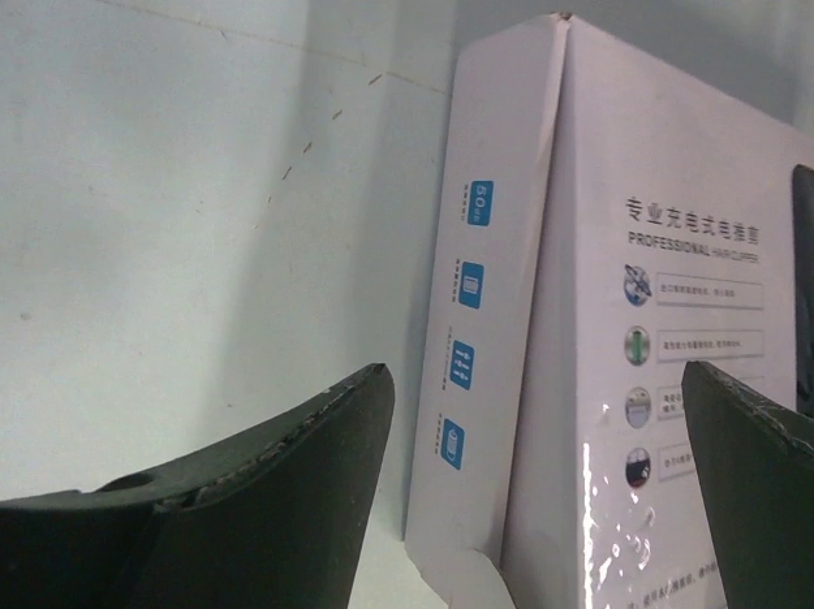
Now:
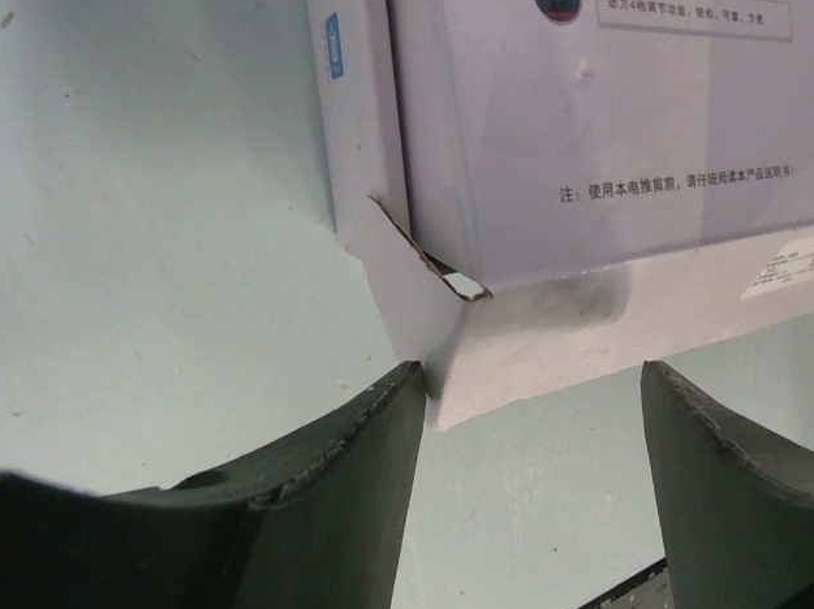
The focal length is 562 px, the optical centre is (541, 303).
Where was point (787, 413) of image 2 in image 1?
hidden
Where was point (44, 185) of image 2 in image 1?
[315, 229]
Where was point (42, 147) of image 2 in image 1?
[324, 202]
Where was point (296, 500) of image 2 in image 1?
on the gripper
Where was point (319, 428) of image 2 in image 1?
on the gripper
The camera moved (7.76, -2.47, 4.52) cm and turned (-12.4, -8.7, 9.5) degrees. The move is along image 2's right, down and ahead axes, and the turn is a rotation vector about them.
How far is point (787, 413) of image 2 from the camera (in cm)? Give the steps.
Match in image 1: hidden, so can't triangulate
Depth ≈ 39.1 cm
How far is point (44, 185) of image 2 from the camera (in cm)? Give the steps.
Match in image 1: (315, 229)
Lens distortion: small
Without the rotation = (315, 229) rotated by (12.4, 8.7, -9.5) degrees = (382, 139)
Disparity in x = 382 − 44 = 338 px
Pixels from centre = 382 − 541 = -159 px
Depth = (focal length × move right − pixels from centre × move ahead) / disparity = (562 × 7.76 − (-159) × 4.52) / 338 = (4361.12 − (-718.68)) / 338 = 5079.8 / 338 = 15.0 cm
